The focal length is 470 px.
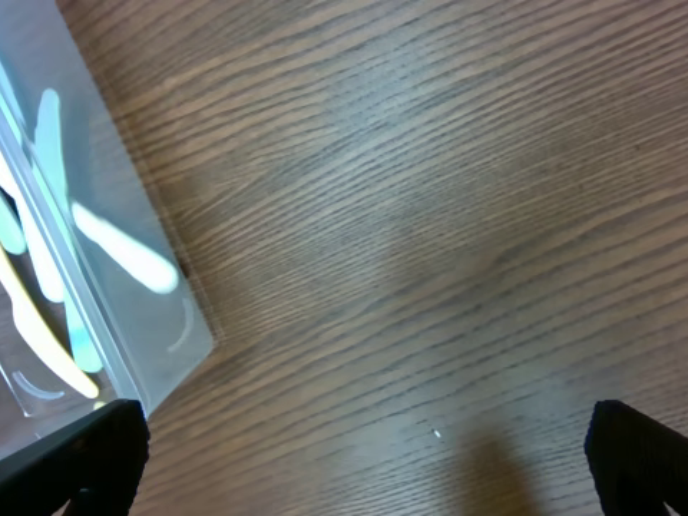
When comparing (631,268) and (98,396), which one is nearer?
(631,268)

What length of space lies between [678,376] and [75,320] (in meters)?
0.360

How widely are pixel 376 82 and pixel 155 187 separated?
14.8cm

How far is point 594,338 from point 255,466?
0.226 meters

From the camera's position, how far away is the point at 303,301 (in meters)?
0.284

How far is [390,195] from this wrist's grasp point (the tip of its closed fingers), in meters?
0.183

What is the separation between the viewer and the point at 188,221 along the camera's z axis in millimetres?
289

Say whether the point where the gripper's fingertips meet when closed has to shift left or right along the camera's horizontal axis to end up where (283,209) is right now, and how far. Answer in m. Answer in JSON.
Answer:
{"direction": "left", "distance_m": 0.039}

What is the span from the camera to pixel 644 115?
231mm

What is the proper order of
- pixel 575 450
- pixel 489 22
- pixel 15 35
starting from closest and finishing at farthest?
pixel 489 22 → pixel 575 450 → pixel 15 35

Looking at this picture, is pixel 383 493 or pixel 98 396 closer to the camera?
pixel 383 493

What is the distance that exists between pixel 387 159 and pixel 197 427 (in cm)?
21.5

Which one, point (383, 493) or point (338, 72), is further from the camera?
point (383, 493)

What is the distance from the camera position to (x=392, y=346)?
10.92 inches

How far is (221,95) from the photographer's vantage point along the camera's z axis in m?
0.271

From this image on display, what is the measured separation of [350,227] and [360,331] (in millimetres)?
63

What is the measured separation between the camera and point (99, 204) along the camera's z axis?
29.6 cm

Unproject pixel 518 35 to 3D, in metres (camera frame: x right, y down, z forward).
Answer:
(0.090, -0.115, 0.236)

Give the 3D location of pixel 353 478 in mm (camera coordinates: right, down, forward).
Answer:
(6, 141, 297)

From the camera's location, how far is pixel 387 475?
0.292 metres

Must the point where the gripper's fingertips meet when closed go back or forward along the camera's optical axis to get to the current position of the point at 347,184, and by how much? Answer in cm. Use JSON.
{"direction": "forward", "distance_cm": 17.1}

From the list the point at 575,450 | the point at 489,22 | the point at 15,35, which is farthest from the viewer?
the point at 15,35

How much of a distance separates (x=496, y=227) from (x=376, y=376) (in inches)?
4.47

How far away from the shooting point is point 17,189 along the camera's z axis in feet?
0.958

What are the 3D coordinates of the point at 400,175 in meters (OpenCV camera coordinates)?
(0.032, -0.046, 0.260)

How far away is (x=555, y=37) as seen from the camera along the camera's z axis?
0.233 m

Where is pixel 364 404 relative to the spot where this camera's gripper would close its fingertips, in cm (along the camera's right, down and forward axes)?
(1.0, 5.6, 19.2)
